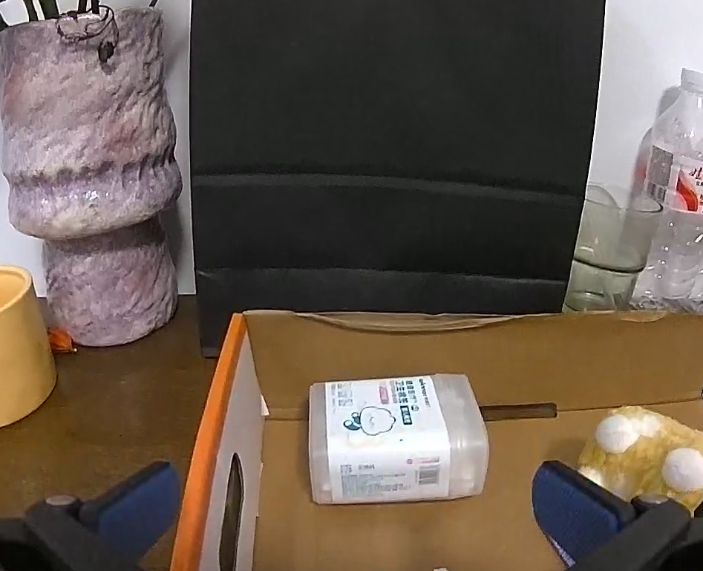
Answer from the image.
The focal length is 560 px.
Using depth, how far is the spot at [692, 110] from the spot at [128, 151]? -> 17.3 inches
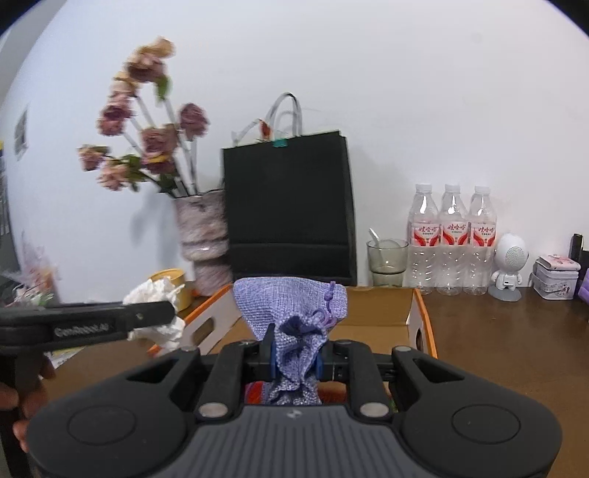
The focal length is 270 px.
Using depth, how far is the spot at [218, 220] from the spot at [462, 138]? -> 21.7 inches
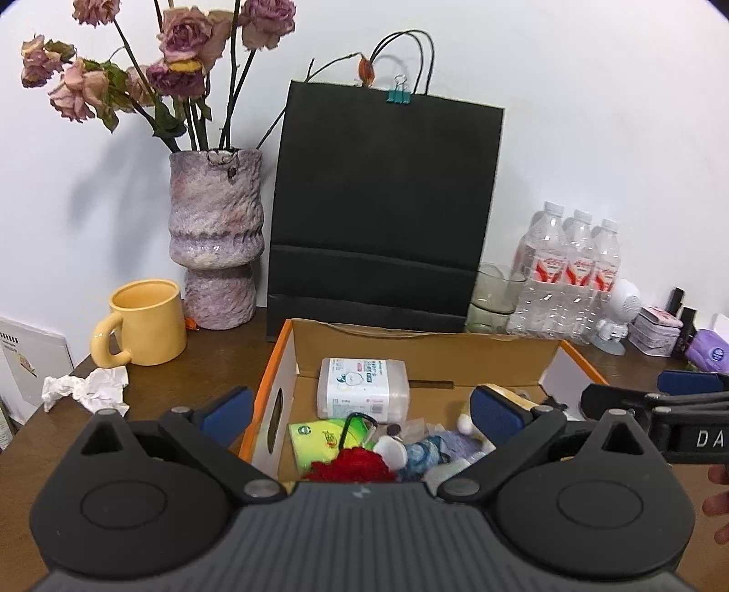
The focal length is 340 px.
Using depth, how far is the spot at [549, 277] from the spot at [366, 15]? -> 18.9 inches
